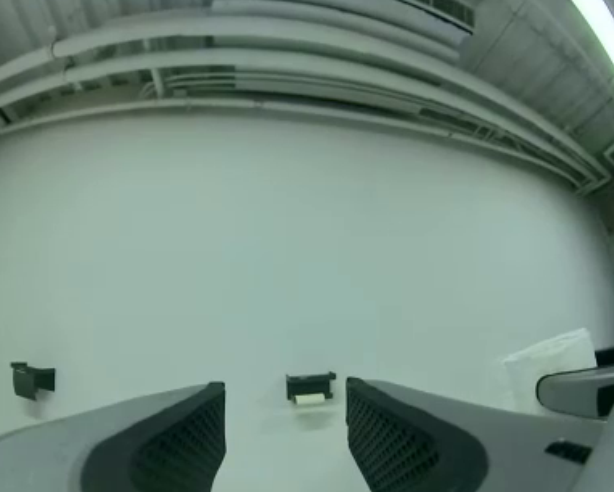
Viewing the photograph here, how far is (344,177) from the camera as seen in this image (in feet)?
4.245

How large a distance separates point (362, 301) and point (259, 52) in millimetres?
1300

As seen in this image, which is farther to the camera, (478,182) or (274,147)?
(478,182)

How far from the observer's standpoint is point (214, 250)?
0.973 metres

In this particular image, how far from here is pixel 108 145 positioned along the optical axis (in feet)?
3.471

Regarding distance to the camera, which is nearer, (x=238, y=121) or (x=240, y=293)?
(x=240, y=293)

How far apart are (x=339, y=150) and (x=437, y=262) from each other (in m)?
0.823

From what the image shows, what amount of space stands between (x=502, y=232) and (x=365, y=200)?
1086 mm

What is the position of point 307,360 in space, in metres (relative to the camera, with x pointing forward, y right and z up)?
(0.883, 0.010, -0.445)

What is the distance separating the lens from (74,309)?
2.372ft

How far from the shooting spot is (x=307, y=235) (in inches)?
43.24

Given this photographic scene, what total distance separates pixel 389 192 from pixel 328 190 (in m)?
0.366

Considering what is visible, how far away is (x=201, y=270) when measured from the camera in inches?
36.41

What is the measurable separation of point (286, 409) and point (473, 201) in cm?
167.1

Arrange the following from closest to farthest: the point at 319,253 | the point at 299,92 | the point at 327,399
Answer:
the point at 327,399
the point at 319,253
the point at 299,92

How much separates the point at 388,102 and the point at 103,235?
5.964 feet

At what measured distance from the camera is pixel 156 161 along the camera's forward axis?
42.52 inches

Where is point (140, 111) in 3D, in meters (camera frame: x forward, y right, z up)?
(1.194, -0.998, 0.854)

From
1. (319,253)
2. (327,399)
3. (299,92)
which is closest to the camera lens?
(327,399)

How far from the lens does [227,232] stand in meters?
1.018

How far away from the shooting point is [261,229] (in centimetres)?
106.0

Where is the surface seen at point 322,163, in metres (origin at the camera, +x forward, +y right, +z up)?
(1.299, 0.088, 0.452)

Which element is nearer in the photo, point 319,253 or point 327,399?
point 327,399
